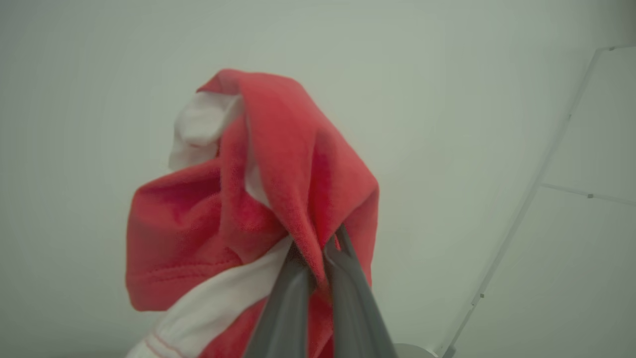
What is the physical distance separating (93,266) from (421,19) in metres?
0.856

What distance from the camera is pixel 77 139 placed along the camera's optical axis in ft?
1.331

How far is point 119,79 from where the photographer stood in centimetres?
40.8

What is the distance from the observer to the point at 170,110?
1.469 feet

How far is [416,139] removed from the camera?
2.022ft

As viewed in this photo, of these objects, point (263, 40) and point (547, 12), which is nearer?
point (263, 40)

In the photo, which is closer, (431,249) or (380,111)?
(380,111)

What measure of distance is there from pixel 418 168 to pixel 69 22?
2.418 ft

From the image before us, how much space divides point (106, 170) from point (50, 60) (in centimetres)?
18.7

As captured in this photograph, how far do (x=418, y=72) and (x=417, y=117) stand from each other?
0.101m

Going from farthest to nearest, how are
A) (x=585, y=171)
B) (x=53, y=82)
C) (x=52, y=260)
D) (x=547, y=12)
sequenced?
(x=585, y=171) → (x=547, y=12) → (x=52, y=260) → (x=53, y=82)

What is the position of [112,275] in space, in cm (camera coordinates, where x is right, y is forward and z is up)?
(-41.7, 49.1, -16.0)

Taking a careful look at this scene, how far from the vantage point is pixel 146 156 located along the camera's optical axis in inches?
17.93

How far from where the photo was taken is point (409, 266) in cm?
75.2

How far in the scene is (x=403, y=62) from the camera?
0.546 meters

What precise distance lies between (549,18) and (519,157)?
37.7 cm

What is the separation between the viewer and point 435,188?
2.218 ft

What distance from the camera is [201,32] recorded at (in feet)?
1.406

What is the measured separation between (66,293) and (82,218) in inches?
6.47

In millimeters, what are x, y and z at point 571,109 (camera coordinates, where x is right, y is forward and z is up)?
(814, 736, 279)

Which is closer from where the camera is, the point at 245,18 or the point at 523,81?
the point at 245,18

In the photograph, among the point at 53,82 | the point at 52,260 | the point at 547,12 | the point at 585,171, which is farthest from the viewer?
the point at 585,171

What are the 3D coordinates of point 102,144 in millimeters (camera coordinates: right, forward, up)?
(-377, 423, 93)
